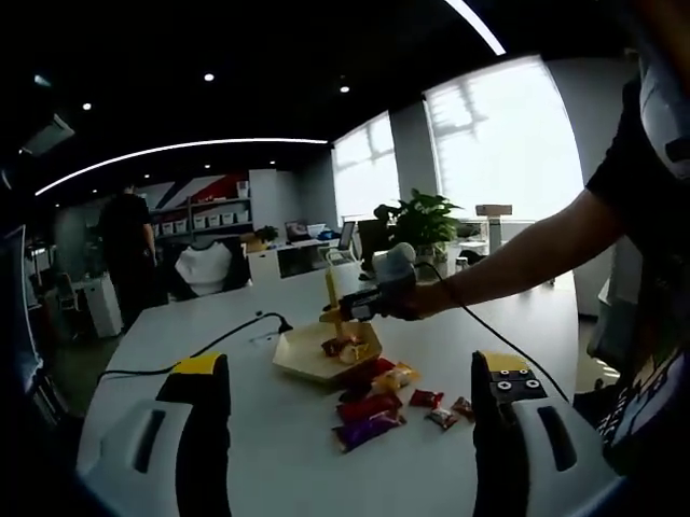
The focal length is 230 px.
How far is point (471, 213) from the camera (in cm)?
220.2
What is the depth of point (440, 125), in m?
2.240
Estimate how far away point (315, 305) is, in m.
0.706
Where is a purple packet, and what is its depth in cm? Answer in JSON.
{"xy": [350, 435], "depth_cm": 20.3}
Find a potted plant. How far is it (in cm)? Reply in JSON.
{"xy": [423, 221], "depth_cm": 85.7}
